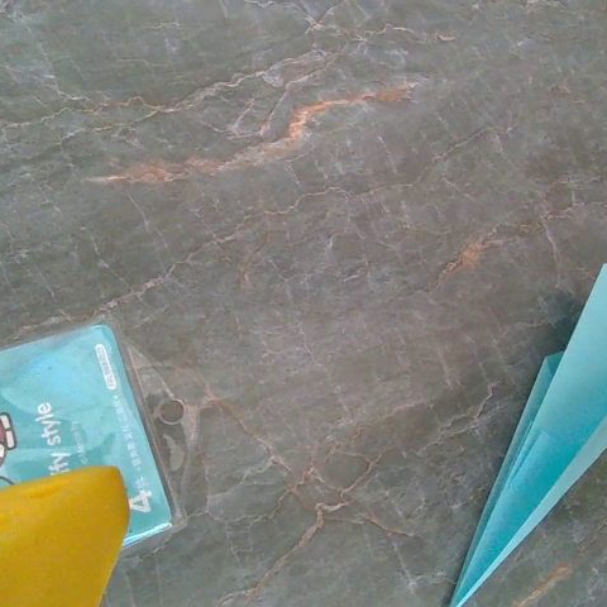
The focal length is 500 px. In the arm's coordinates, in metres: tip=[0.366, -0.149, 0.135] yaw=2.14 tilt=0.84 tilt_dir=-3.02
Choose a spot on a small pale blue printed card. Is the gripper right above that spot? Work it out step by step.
Small pale blue printed card: pixel (49, 419)
Spot straight below the gripper: (239, 470)
Offset right in the picture ~ -0.068 m
Offset up in the picture ~ 0.018 m
Picture right, in the arm's axes = (cos(yaw), sin(yaw)) = (cos(2.14), sin(2.14)) = (-0.539, 0.842)
Picture up, in the arm's axes = (-sin(yaw), cos(yaw)) = (-0.842, -0.539)
Move = offset right * picture right + offset up * picture up = -0.068 * (-0.539, 0.842) + 0.018 * (-0.842, -0.539) = (0.021, -0.067) m
New position = tip + move = (0.366, -0.149) + (0.021, -0.067) = (0.387, -0.216) m
Distance to move = sqrt(0.021**2 + (-0.067)**2) = 0.070 m
Lined up (within 0.02 m)? 0.070 >= 0.02, so no
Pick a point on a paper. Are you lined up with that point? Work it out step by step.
Paper: pixel (582, 419)
Spot straight below the gripper: (239, 470)
Offset right in the picture ~ 0.174 m
Offset up in the picture ~ 0.021 m
Picture right, in the arm's axes = (cos(yaw), sin(yaw)) = (cos(2.14), sin(2.14)) = (-0.539, 0.842)
Picture up, in the arm's axes = (-sin(yaw), cos(yaw)) = (-0.842, -0.539)
Move = offset right * picture right + offset up * picture up = 0.174 * (-0.539, 0.842) + 0.021 * (-0.842, -0.539) = (-0.111, 0.135) m
New position = tip + move = (0.366, -0.149) + (-0.111, 0.135) = (0.255, -0.014) m
Distance to move = sqrt((-0.111)**2 + 0.135**2) = 0.175 m
Lined up (within 0.02 m)? 0.175 >= 0.02, so no
